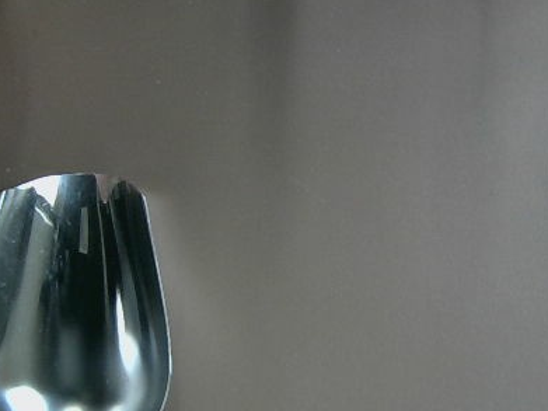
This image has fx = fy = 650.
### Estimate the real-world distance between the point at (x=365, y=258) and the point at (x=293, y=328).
5.5 cm

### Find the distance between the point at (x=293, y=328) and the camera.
35.3 cm

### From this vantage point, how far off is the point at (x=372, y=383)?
35.2 cm

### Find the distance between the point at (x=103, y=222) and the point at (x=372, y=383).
16.8 cm

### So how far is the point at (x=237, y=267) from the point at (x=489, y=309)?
14.3 cm

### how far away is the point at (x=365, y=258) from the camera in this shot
35.5 cm

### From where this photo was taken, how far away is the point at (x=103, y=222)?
33.8 cm

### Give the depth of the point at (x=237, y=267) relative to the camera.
35.4 cm

